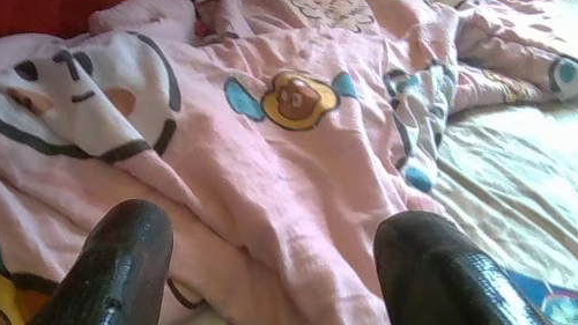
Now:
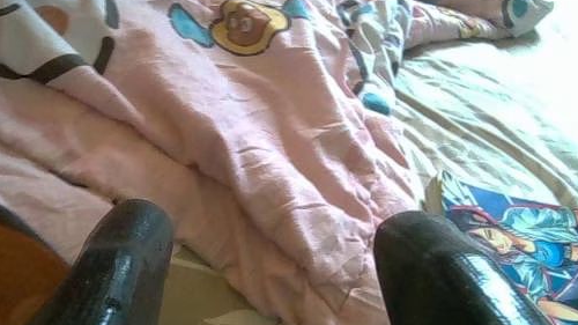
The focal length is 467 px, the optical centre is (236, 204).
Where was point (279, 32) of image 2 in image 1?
[328, 112]
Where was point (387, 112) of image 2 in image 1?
[429, 188]
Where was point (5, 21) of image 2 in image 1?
[80, 106]
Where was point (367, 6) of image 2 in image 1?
[413, 77]
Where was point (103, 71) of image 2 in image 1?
[163, 151]
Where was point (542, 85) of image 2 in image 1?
out of view
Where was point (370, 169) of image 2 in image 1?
hidden
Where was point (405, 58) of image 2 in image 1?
[449, 124]
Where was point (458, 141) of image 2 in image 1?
[498, 218]
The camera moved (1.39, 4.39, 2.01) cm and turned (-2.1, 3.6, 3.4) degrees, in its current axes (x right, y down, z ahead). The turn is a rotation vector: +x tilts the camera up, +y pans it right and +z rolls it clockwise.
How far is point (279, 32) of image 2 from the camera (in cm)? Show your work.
In image 1: (328, 112)
Lens distortion: small
Corrected for the turn = (328, 112) rotated by (2.1, -3.6, -3.4) degrees = (292, 91)
Parallax in y = 91 − 32 = 59 px
Pixels from centre = 91 − 204 = -113 px
Depth = (focal length × move down − pixels from centre × move ahead) / parallax = (467 × 4.39 − (-113) × 2.01) / 59 = (2050.13 − (-227.13)) / 59 = 2277.26 / 59 = 38.6 cm
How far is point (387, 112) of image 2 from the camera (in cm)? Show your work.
In image 1: (429, 188)
Lens distortion: small
Corrected for the turn = (429, 188) rotated by (2.1, -3.6, -3.4) degrees = (394, 161)
Parallax in y = 161 − 112 = 49 px
Pixels from centre = 161 − 204 = -43 px
Depth = (focal length × move down − pixels from centre × move ahead) / parallax = (467 × 4.39 − (-43) × 2.01) / 49 = (2050.13 − (-86.43)) / 49 = 2136.56 / 49 = 43.6 cm
